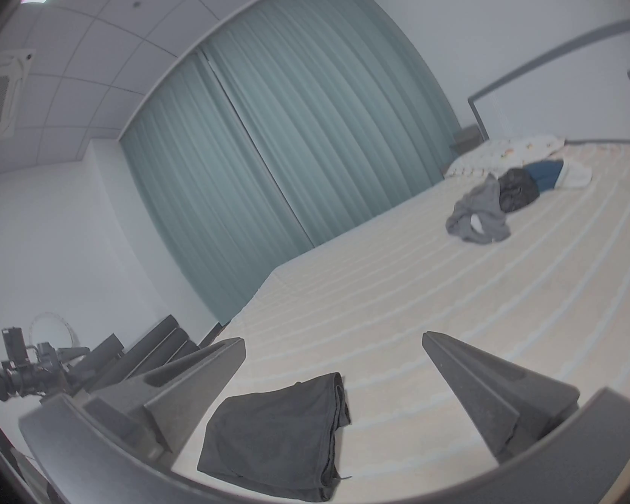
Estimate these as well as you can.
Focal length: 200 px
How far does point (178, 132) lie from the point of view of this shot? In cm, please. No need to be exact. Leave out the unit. 162
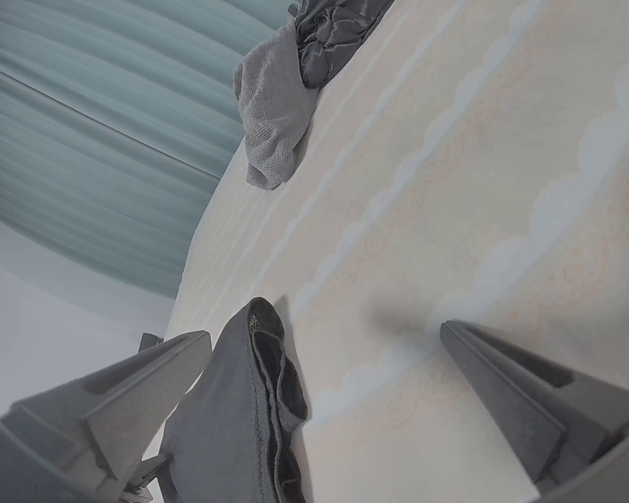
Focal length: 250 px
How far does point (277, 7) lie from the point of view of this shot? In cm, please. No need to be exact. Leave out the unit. 93
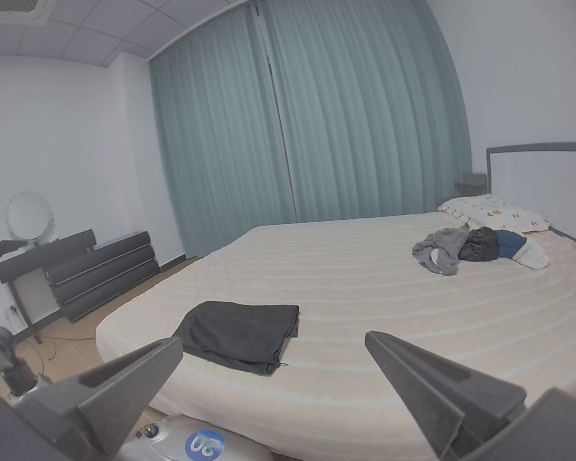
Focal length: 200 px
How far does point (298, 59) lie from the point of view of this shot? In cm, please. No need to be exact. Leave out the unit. 156
